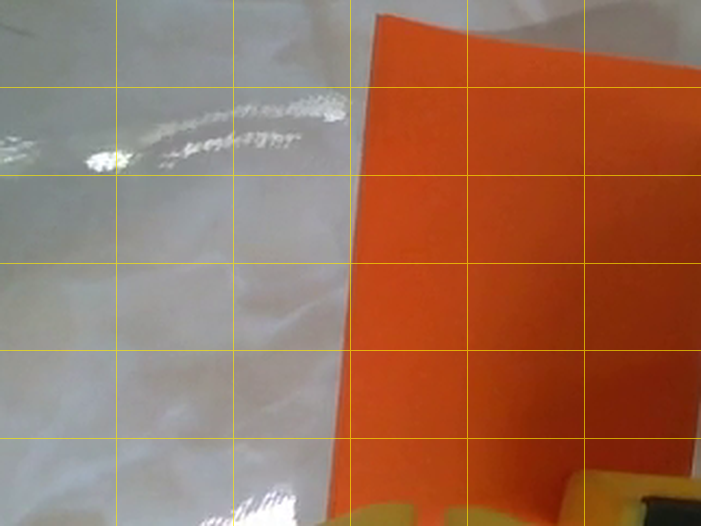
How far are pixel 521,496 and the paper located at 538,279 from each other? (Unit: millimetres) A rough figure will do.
I'd say 49 mm.
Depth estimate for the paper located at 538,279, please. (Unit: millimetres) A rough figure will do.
Close to 184 mm.
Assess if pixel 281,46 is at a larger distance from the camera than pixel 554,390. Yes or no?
No.
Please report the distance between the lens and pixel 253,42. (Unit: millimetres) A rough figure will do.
It's about 141 mm away.
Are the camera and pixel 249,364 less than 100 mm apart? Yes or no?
No.
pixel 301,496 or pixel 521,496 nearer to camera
Pixel 301,496 sits closer.
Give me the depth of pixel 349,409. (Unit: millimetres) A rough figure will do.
I'd estimate 162 mm.
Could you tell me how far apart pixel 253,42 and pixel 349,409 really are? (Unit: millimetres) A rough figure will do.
It's about 69 mm.
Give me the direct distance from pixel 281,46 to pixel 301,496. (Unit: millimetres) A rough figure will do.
Straight line: 80 mm.
